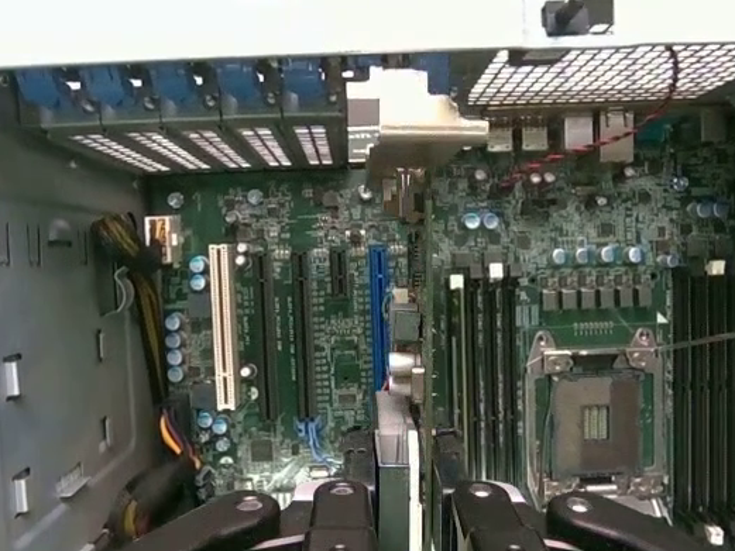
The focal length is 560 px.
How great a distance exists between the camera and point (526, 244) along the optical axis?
29.6cm

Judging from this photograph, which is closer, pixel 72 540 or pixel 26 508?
pixel 26 508

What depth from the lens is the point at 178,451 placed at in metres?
0.253

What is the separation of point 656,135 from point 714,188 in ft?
0.150

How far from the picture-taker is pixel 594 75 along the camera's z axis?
217 mm

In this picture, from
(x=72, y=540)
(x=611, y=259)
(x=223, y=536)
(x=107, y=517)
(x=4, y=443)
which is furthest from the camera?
(x=611, y=259)

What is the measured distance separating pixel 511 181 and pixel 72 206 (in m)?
0.196

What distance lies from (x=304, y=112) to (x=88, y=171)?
107 millimetres

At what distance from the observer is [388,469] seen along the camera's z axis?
0.422ft

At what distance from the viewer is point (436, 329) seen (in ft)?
0.969

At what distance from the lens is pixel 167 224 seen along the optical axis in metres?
0.270

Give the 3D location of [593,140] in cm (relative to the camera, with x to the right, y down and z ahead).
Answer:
(10.9, -6.6, 26.9)

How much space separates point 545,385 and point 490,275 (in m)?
0.071

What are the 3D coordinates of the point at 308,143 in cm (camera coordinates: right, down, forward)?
(-2.4, -5.4, 22.9)

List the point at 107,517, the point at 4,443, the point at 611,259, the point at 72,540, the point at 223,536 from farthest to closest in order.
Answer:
the point at 611,259 > the point at 107,517 > the point at 72,540 > the point at 4,443 > the point at 223,536

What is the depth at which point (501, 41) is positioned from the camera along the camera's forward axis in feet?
0.479

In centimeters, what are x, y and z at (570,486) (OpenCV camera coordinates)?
(11.0, 11.4, 29.6)

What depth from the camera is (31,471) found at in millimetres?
183

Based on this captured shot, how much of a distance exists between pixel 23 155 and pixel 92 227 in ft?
0.155

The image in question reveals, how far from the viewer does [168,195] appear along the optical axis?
0.292 m

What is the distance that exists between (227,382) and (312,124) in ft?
0.474

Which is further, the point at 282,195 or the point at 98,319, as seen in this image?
the point at 282,195

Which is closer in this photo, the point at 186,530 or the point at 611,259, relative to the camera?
the point at 186,530
